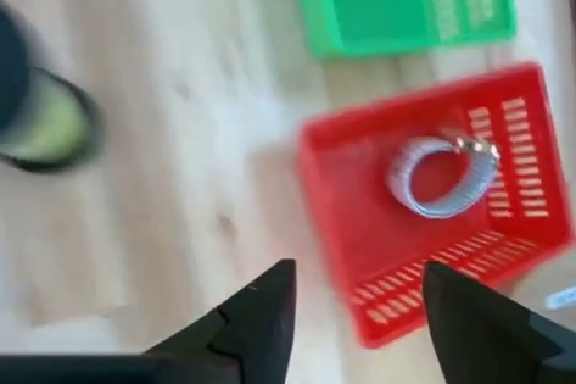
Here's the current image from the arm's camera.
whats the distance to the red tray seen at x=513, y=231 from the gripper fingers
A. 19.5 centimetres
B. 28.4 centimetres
A.
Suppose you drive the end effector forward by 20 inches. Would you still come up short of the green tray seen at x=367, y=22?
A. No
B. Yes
A.
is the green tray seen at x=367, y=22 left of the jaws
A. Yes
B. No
B.
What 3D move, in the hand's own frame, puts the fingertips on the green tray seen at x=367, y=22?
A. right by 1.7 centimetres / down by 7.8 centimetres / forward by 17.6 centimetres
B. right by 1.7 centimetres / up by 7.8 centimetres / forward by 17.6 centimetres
B.
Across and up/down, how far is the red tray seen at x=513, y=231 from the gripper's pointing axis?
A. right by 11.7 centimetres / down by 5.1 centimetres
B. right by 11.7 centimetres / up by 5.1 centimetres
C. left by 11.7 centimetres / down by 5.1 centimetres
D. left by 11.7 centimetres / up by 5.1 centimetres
A.
